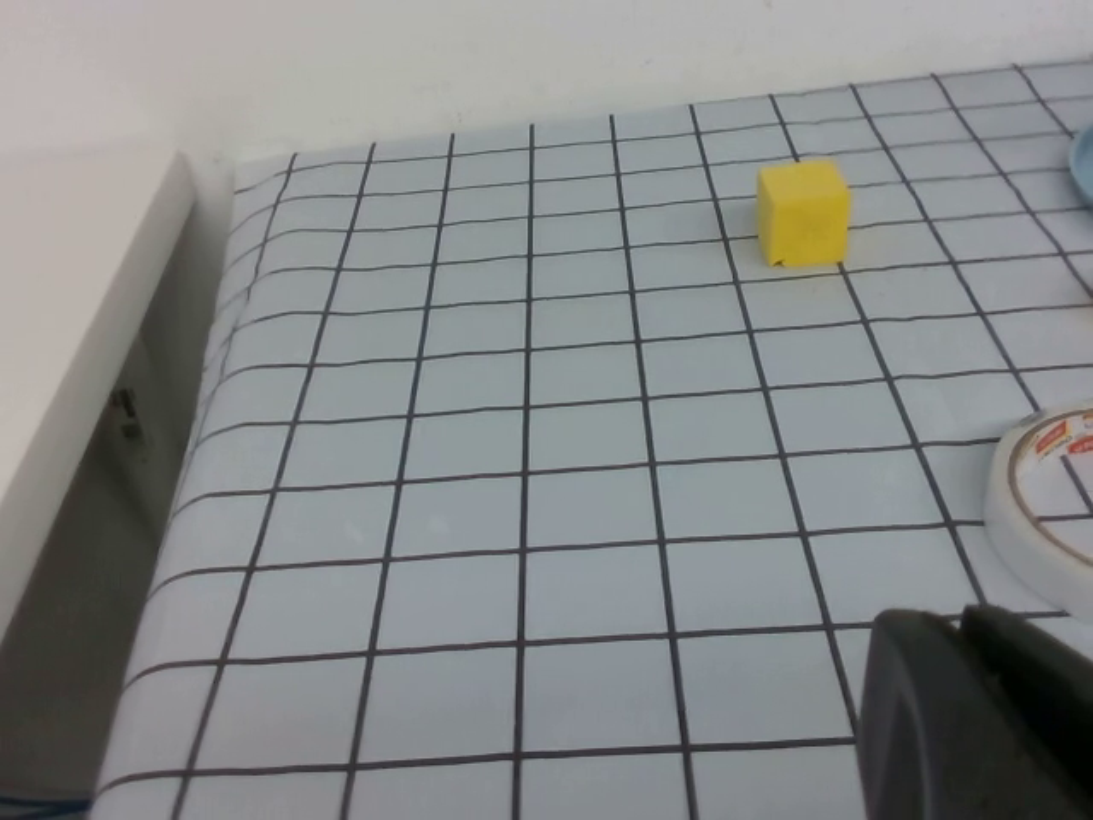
Q: For the tape roll at (1051, 496) and the yellow cube at (803, 212), whose distance to the camera is larger? Answer in a sentence.
A: Given the tape roll at (1051, 496) and the yellow cube at (803, 212), the farther one from the lens is the yellow cube.
Q: What's the grasp width for the yellow cube at (803, 212)? Answer in a sentence.
A: Side to side, the width of the yellow cube at (803, 212) is about 0.044 meters.
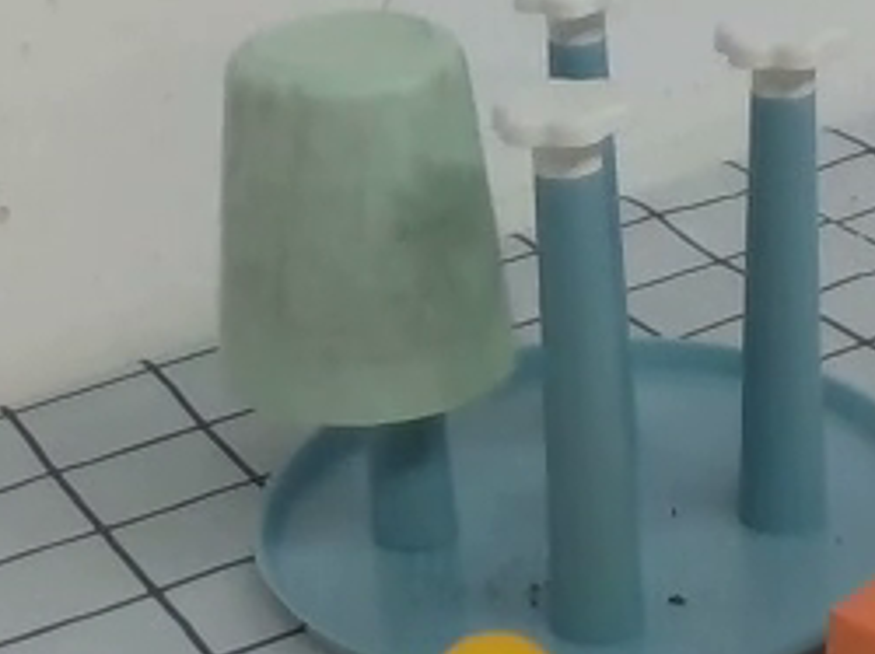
Q: What's the grasp width for the cup at (358, 215)? Answer in a sentence.
A: Side to side, the width of the cup at (358, 215) is about 0.071 meters.
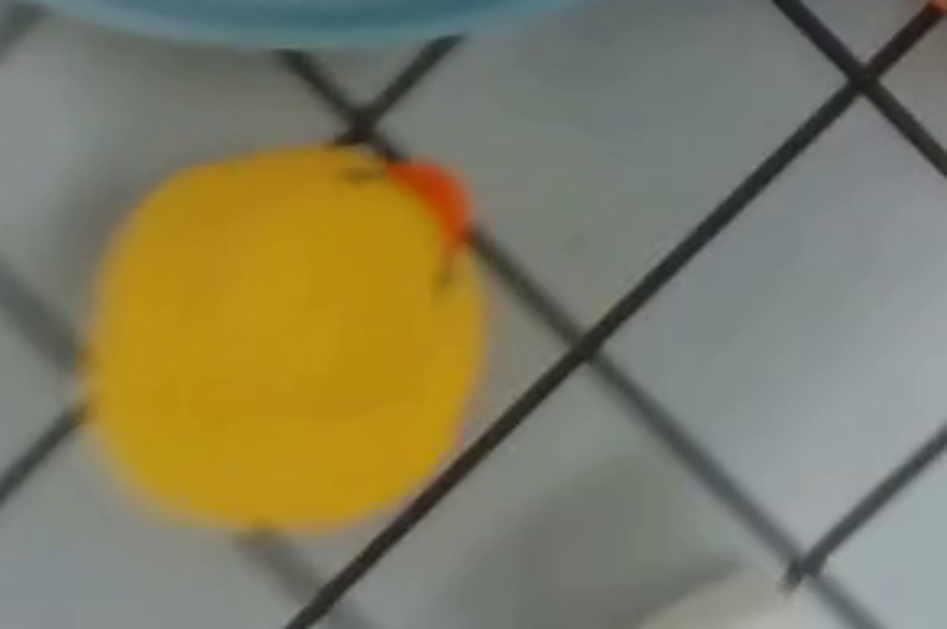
Q: What's the grasp width for the yellow duck at (283, 335)? Answer in a sentence.
A: Side to side, the width of the yellow duck at (283, 335) is about 0.049 meters.
